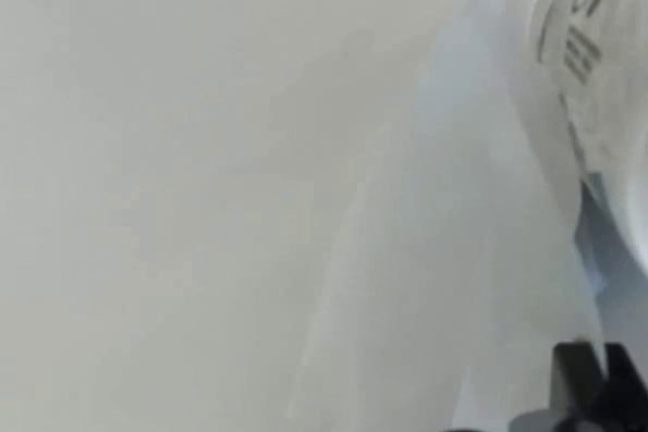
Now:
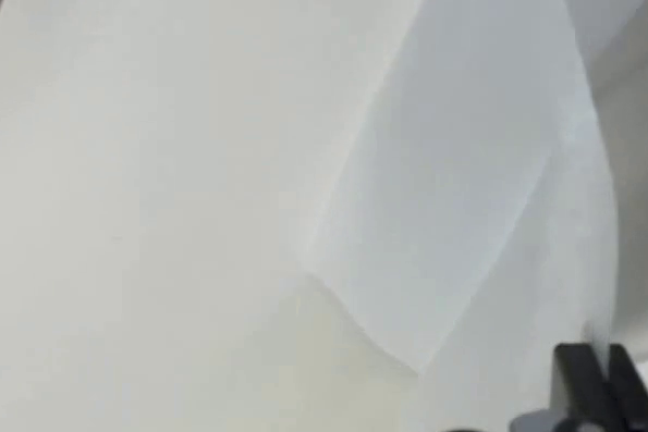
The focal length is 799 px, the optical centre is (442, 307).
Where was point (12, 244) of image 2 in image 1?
out of view
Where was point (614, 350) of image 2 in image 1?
on the gripper
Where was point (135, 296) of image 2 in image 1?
out of view
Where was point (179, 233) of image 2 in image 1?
out of view
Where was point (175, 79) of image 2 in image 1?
out of view
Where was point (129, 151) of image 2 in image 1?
out of view
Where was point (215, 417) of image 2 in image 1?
out of view
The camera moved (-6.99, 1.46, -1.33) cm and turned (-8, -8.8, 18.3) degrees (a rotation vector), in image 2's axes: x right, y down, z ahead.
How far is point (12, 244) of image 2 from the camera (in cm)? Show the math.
Same point in image 1: out of view, so can't triangulate
Depth: about 39.7 cm
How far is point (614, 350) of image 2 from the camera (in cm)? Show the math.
Same point in image 1: it moves with the camera, so can't triangulate
Depth: about 16.2 cm
